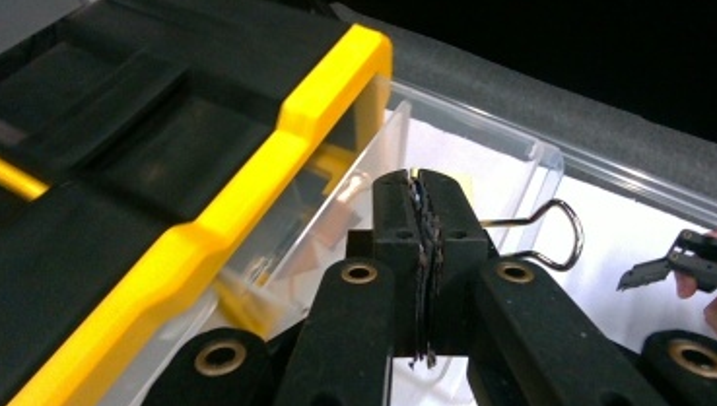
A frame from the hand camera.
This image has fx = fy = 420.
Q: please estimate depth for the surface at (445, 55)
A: approx. 141.6cm
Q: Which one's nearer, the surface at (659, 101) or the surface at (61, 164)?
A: the surface at (61, 164)
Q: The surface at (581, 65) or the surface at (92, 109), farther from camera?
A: the surface at (581, 65)
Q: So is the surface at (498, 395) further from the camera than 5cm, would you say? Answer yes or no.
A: yes
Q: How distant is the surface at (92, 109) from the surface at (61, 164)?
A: approx. 2.9cm
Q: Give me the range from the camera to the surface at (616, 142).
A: approx. 126.6cm
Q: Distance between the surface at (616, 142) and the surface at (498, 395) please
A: approx. 144.2cm
